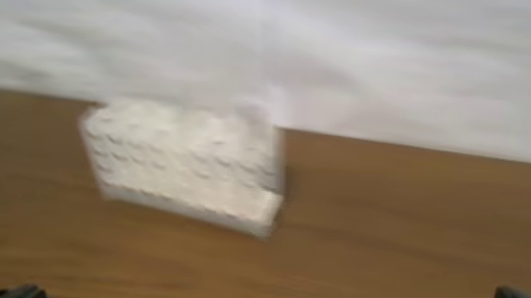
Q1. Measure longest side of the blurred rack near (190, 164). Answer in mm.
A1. About 197 millimetres.

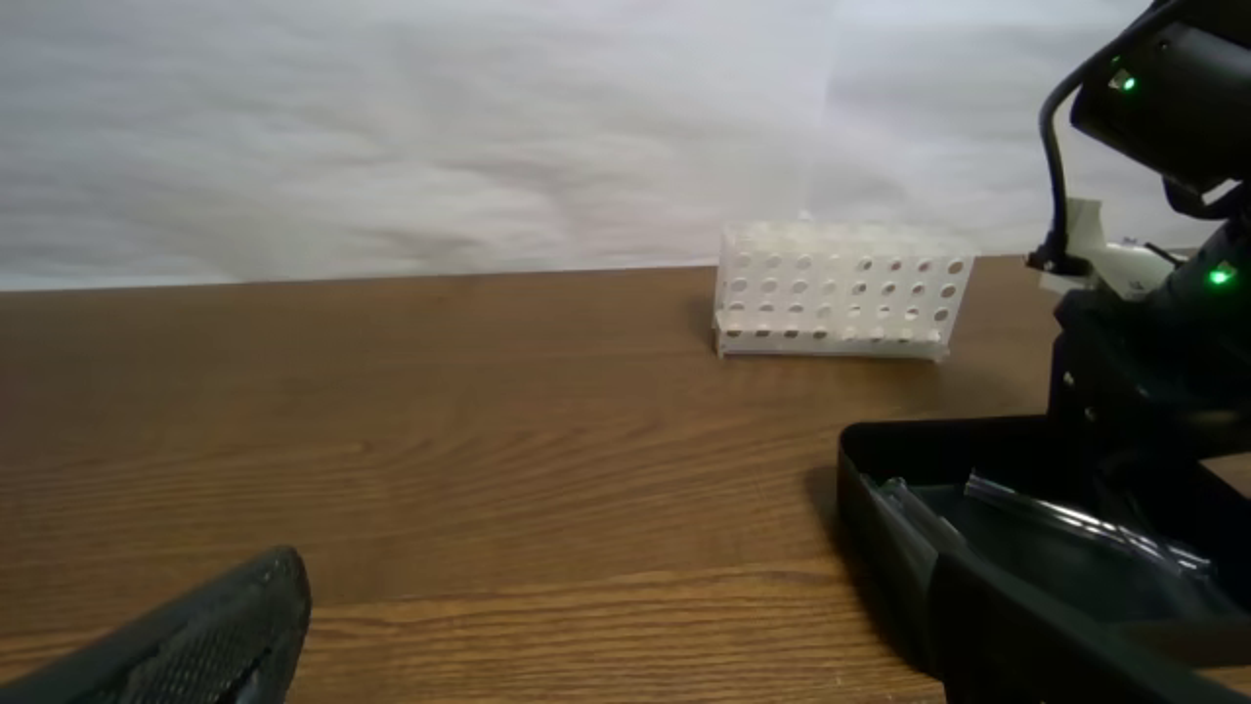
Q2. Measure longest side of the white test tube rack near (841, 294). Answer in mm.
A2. About 191 millimetres.

